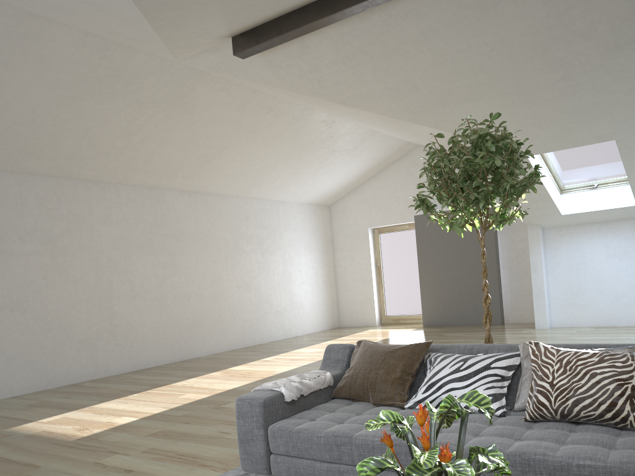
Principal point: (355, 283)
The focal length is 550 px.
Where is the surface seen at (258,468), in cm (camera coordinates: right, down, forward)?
(-49, 94, 279)

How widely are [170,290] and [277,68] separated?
13.8 feet

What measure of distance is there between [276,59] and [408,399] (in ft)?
14.3

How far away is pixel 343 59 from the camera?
5.82 metres

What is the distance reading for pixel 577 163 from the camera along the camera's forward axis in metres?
7.86

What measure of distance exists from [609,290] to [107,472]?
7658mm

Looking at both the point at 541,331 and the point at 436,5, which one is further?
the point at 541,331

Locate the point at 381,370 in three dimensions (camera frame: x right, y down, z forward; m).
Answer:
(0.14, 0.48, 3.02)

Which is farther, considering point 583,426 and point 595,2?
point 595,2

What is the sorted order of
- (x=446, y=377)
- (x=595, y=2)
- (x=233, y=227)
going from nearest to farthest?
1. (x=446, y=377)
2. (x=595, y=2)
3. (x=233, y=227)

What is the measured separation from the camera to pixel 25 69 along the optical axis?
545 cm

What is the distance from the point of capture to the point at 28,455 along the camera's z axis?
4060 mm

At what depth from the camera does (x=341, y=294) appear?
12494 mm

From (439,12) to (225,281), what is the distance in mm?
6108

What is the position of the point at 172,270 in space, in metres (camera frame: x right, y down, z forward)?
(-2.93, -0.21, 8.79)

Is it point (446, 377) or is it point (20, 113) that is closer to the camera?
point (446, 377)

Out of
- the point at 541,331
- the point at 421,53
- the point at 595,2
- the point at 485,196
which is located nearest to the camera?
the point at 485,196

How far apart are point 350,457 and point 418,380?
2.46 feet

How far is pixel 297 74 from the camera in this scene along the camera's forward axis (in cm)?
614

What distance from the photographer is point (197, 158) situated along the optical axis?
8.32 meters

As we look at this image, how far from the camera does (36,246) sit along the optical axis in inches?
278

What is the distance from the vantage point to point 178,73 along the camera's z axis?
6.38 meters

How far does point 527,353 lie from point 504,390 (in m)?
0.23
